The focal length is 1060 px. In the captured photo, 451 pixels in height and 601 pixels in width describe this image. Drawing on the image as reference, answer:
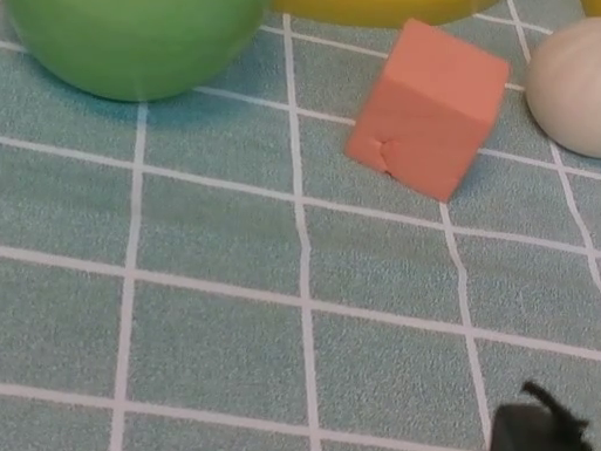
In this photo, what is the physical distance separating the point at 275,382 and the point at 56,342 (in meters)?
0.055

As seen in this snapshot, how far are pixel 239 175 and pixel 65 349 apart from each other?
8.5cm

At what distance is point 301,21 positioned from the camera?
37.2 centimetres

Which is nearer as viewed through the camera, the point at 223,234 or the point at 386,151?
the point at 223,234

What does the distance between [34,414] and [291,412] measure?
62 millimetres

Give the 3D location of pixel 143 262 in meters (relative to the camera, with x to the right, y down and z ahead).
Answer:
(-0.041, 0.010, 0.274)

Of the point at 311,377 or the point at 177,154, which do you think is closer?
the point at 311,377

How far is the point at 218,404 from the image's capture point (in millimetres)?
253

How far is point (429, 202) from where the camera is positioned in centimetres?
33.2

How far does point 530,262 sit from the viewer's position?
0.329 m

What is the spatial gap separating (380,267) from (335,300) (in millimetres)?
22

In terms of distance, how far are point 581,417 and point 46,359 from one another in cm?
14.6

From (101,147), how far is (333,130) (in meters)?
0.079

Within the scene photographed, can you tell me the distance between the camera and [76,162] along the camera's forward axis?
0.290m

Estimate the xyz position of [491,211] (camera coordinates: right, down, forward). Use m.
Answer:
(0.061, -0.004, 0.340)

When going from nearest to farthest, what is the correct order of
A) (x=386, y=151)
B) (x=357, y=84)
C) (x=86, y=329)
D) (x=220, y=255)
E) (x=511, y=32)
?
(x=86, y=329), (x=220, y=255), (x=386, y=151), (x=357, y=84), (x=511, y=32)

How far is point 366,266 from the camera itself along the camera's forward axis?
0.992ft

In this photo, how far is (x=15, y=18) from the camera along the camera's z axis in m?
0.290

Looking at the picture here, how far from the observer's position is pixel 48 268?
262mm

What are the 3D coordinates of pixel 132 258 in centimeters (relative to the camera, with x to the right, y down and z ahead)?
(-4.4, 0.9, 27.4)

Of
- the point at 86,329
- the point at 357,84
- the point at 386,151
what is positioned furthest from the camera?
the point at 357,84

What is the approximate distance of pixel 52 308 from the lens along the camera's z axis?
0.254 meters

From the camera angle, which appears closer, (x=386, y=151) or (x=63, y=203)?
(x=63, y=203)
